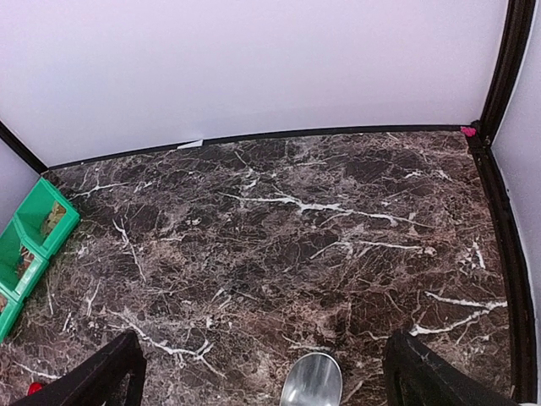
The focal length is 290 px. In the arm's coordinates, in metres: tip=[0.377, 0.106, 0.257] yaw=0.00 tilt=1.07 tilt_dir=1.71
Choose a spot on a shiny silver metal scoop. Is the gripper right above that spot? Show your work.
Shiny silver metal scoop: pixel (313, 384)
Where the gripper would land: (313, 368)
Offset right in the picture ~ -0.002 m
Offset up in the picture ~ -0.016 m
Picture right, in the arm's axes = (cos(yaw), sin(yaw)) = (cos(0.00), sin(0.00)) = (1.000, 0.000)
Picture up, in the arm's axes = (-sin(yaw), cos(yaw)) = (0.000, 1.000)
Move = offset right * picture right + offset up * picture up = -0.002 * (1.000, 0.000) + (-0.016) * (0.000, 1.000) = (-0.002, -0.016) m
Target = tip + move = (0.377, 0.106) + (-0.002, -0.016) = (0.375, 0.090) m
Length of the move = sqrt((-0.002)**2 + (-0.016)**2) = 0.016 m
Lined up (within 0.02 m)? 0.016 < 0.02, so yes
